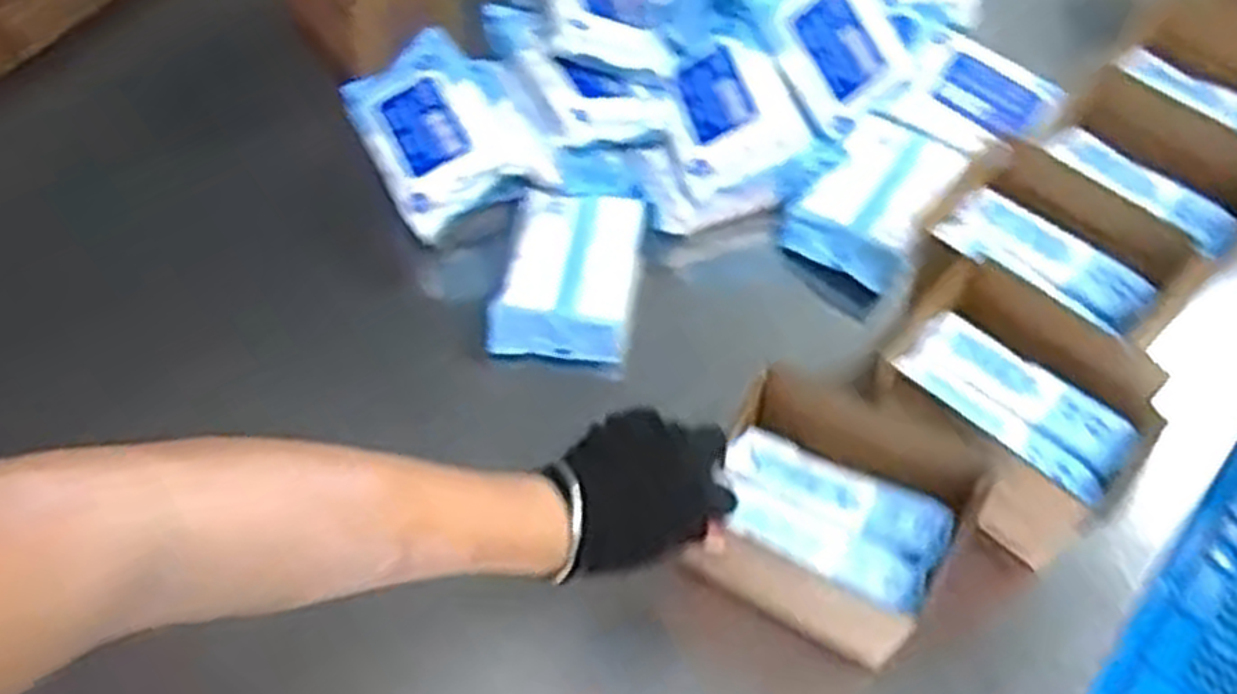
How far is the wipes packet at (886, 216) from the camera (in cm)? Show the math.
Edges: (913, 130), (824, 266)
True size ≈ 14.2 cm
Size in the image = √((913 - 824)² + (266 - 130)²) = 163 px
Focal length ≈ 1080 px
Distance = focal length · true size / size in the image = 1080 · 14.2 / 163 = 94.1 cm
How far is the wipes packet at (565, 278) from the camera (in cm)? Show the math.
Edges: (572, 196), (559, 361)
True size ≈ 13.7 cm
Size in the image = √((572 - 559)² + (361 - 196)²) = 166 px
Distance = focal length · true size / size in the image = 1080 · 13.7 / 166 = 89.1 cm
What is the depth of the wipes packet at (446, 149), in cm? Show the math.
Edges: (417, 34), (511, 200)
True size ≈ 16.6 cm
Size in the image = √((511 - 417)² + (200 - 34)²) = 191 px
Distance = focal length · true size / size in the image = 1080 · 16.6 / 191 = 93.9 cm
